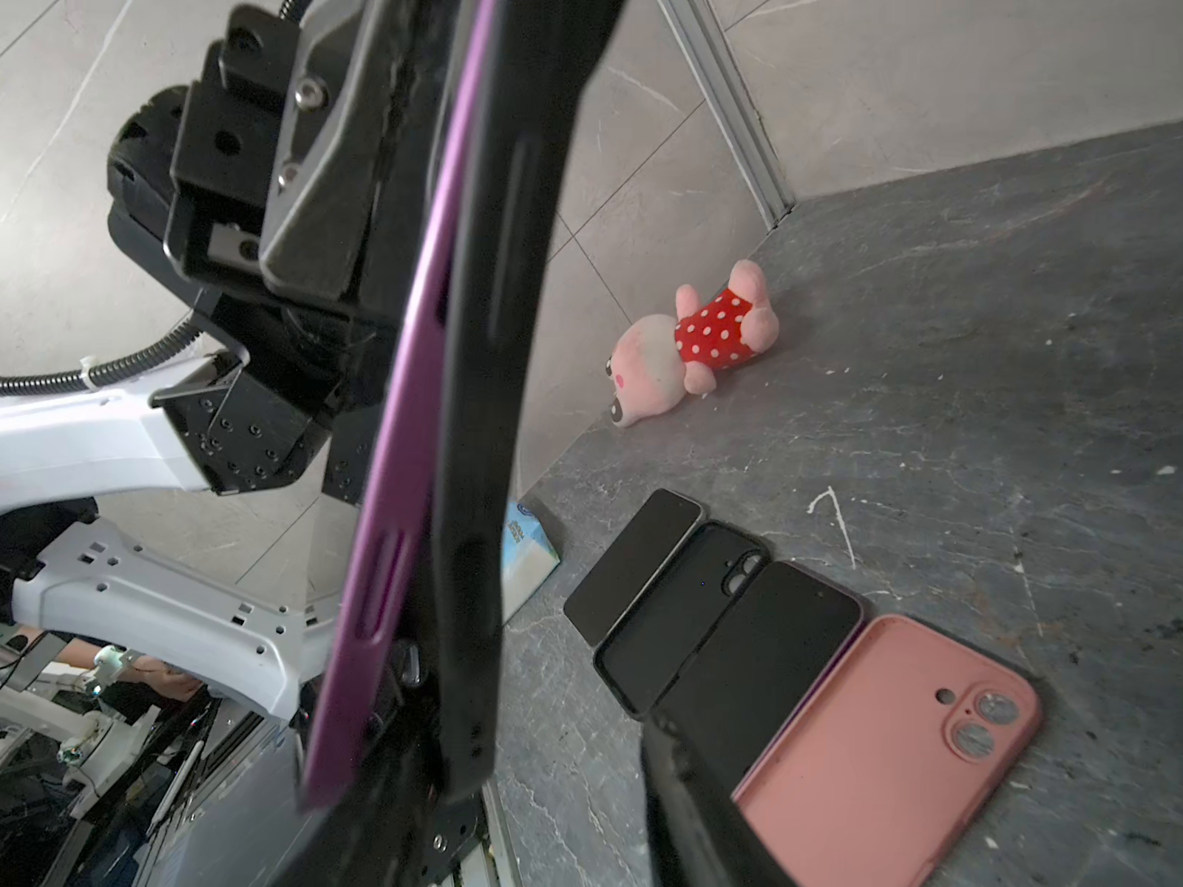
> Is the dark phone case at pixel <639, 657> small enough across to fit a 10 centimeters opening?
Yes.
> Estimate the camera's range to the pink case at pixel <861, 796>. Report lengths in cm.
24.0
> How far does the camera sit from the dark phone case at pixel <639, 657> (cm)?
37.5
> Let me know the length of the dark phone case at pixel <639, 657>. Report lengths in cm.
15.1
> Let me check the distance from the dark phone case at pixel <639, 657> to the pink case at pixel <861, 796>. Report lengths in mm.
157
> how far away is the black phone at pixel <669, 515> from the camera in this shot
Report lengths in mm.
449
